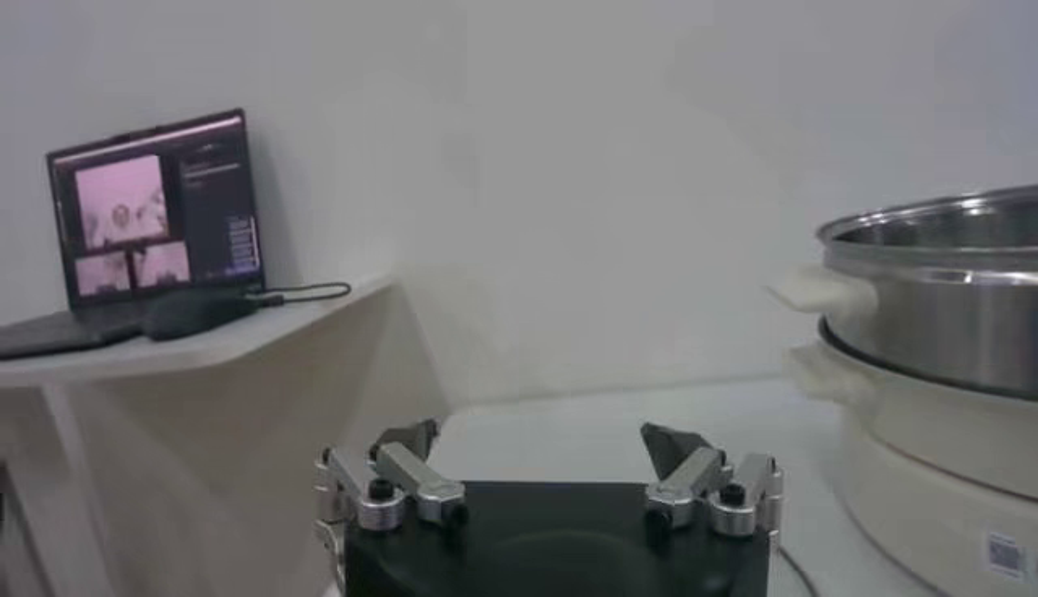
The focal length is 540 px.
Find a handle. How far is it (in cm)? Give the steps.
Location: (816, 289)
Endpoints: (777, 282), (875, 302)
Apparent size = √((875 − 777)² + (302 − 282)²) = 100 px
Actual size ≈ 6.2 cm
Depth = focal length × actual size / apparent size = 540 × 6.2 / 100 = 33.5 cm
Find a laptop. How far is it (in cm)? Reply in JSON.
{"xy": [150, 187], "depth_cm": 77.0}
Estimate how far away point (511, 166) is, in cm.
69.3
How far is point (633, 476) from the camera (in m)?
0.518
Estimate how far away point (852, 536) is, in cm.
38.8
